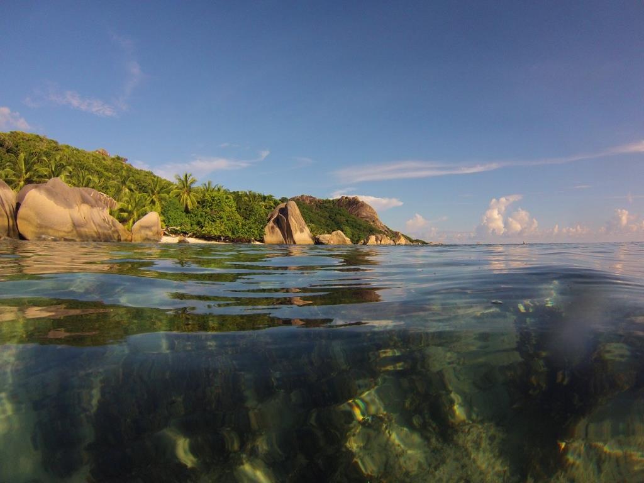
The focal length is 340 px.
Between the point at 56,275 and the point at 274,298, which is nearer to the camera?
the point at 274,298

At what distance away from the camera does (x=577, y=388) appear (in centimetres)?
194

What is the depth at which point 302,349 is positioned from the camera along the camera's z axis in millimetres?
2275

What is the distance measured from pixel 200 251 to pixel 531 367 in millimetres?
14183

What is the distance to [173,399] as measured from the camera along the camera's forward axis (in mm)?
1812

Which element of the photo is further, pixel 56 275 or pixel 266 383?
pixel 56 275

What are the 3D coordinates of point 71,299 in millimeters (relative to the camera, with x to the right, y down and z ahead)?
(-2663, 618, 3604)

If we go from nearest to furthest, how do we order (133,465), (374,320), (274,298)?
(133,465)
(374,320)
(274,298)

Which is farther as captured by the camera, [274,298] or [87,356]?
[274,298]

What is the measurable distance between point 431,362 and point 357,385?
0.53m

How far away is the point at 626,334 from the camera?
240cm

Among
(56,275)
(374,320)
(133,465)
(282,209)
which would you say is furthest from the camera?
(282,209)

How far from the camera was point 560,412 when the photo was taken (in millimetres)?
1823

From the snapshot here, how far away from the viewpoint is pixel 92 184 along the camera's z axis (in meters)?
41.1

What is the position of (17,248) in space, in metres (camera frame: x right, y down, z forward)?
(-10.27, 0.24, 11.43)

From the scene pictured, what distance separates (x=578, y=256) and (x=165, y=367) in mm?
10299

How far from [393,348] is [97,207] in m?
26.9

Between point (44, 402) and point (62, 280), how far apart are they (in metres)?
3.44

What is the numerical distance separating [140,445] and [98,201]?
28586mm

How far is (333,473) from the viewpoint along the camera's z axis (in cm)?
158

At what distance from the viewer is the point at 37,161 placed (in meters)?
43.8

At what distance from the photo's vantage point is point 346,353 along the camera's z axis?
2227 mm

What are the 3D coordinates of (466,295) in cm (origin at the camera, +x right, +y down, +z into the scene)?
(156, 59, 366)
